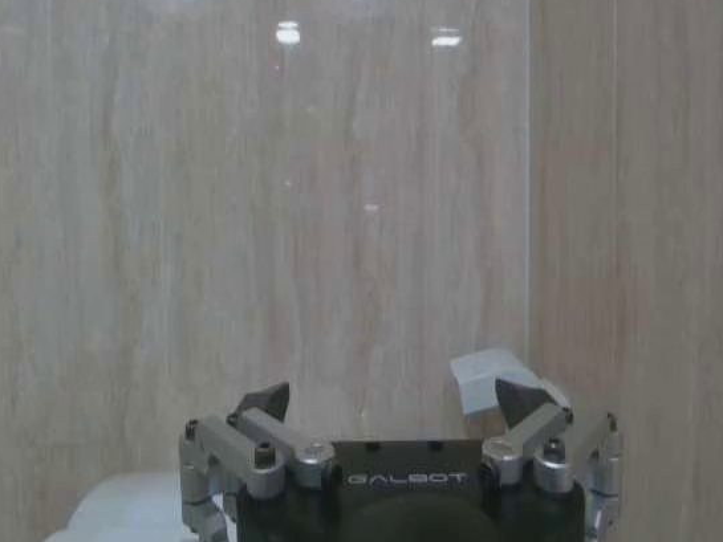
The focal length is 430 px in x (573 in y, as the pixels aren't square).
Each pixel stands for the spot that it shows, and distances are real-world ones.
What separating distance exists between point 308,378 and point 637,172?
516 mm

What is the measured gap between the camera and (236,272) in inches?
28.04

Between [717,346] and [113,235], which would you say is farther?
[113,235]

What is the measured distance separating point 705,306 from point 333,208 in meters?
0.50

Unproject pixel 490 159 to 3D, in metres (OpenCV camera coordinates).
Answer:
(0.215, -0.141, 0.706)

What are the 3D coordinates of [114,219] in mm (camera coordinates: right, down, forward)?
(-406, -64, 713)

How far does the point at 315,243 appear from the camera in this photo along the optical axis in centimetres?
71.0

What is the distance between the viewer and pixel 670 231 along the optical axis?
39.2 cm

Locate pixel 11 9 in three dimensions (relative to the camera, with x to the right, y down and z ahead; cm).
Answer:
(-57.8, -32.3, 71.7)

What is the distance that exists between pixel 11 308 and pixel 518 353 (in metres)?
0.84

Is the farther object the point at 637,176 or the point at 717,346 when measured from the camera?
the point at 637,176

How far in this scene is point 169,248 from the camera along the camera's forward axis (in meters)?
0.71

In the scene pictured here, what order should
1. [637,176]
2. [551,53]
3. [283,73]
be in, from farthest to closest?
[283,73]
[551,53]
[637,176]

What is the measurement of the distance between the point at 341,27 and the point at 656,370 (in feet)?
1.90

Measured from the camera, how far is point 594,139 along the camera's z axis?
0.52m

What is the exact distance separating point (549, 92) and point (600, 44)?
0.419 feet

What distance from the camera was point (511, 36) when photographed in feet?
2.31

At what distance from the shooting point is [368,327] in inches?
28.06

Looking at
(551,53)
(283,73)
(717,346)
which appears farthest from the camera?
(283,73)

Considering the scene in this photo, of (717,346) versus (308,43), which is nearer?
(717,346)

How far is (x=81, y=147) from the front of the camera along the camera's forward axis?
0.71 m

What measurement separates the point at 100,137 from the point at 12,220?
0.580 ft

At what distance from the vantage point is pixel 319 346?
714 millimetres
